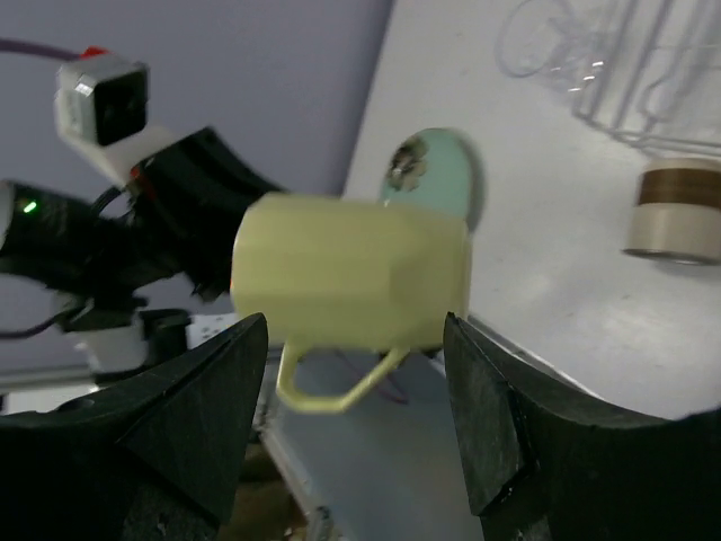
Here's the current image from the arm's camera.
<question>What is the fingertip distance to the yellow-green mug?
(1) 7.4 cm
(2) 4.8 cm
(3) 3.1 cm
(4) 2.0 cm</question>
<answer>(2)</answer>
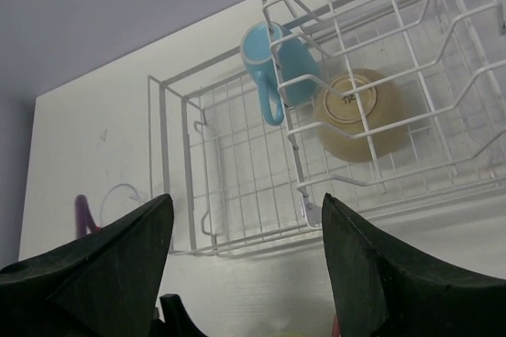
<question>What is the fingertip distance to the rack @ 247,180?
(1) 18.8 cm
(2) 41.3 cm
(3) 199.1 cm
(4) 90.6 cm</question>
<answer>(2)</answer>
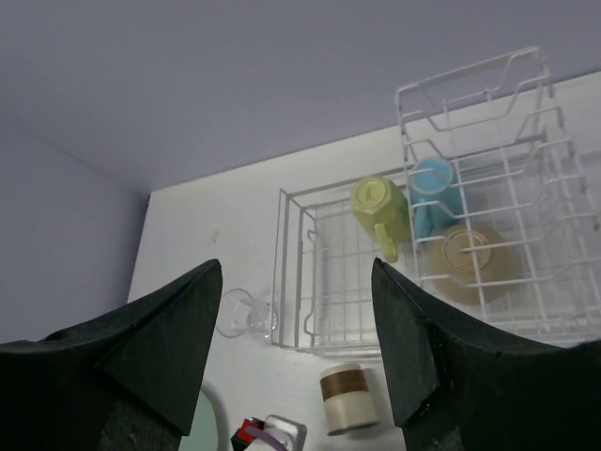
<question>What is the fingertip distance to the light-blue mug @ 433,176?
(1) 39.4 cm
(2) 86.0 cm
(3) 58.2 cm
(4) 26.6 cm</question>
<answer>(1)</answer>
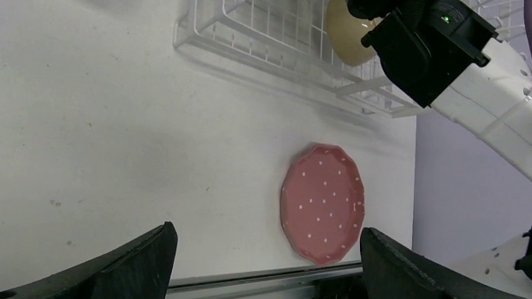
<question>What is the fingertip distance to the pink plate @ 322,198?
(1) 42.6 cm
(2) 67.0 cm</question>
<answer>(1)</answer>
